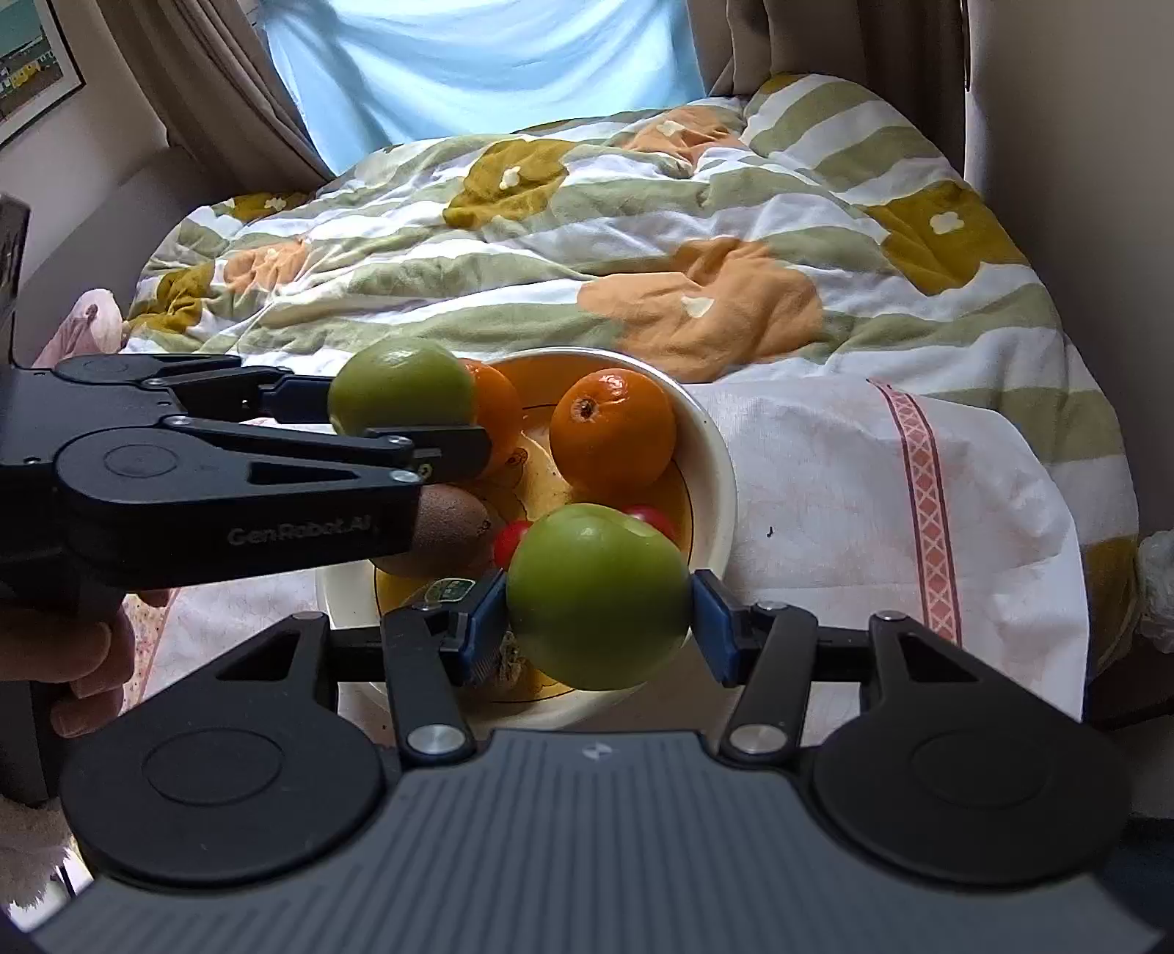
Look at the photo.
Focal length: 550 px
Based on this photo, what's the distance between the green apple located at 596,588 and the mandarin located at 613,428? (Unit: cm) About 12.1 cm.
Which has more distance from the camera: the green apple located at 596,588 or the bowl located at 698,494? The bowl.
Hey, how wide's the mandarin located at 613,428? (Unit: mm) About 57 mm.
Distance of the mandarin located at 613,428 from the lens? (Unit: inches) About 9.1 in.
